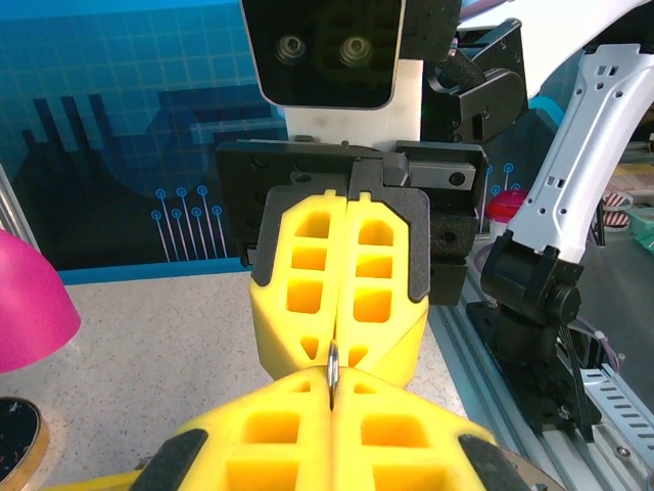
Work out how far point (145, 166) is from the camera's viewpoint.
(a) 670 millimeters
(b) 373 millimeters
(a)
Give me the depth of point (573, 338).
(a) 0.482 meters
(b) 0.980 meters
(a)
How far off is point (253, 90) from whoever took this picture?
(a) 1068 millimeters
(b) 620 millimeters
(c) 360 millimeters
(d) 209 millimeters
(b)
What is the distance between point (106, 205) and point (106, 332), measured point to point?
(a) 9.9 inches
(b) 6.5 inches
(a)
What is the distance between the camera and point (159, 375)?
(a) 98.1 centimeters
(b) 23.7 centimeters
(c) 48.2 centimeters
(c)
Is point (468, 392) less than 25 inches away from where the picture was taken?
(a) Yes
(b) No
(a)
